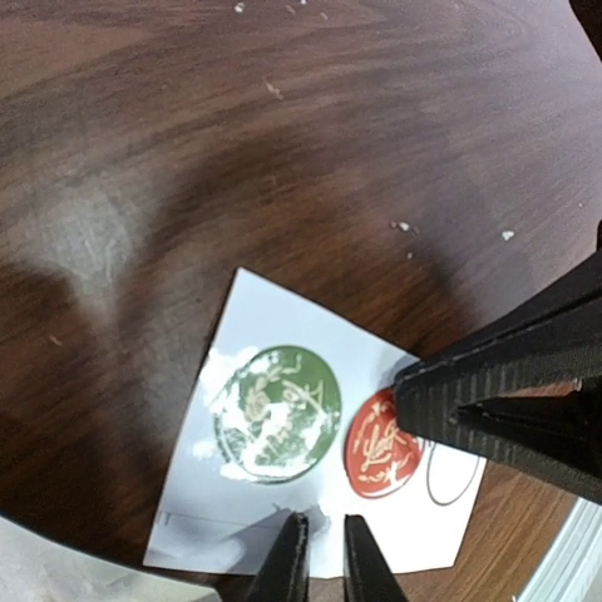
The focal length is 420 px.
> Teleop check — nudging the hand 30 mm forward, would it still be short of the small white glossy card at pixel (238, 320)? Answer yes or no.
No.
> Distance between end-effector fingertips and the round red sticker at pixel (376, 449)? Reply in plain English.
Estimated at 27 mm.
> How far left or right of the fingertips is the round green sticker at pixel (276, 411)? Reply in plain English.
Roughly 11 mm to the left.
> Which way is the small white glossy card at pixel (238, 320) from the gripper, left or right? Reply in plain English.
The small white glossy card at pixel (238, 320)? left.
> How far above or below the gripper's pointing line does the small white glossy card at pixel (238, 320) sit in the in-hand camera? Reply in plain English.
Just 49 mm up.
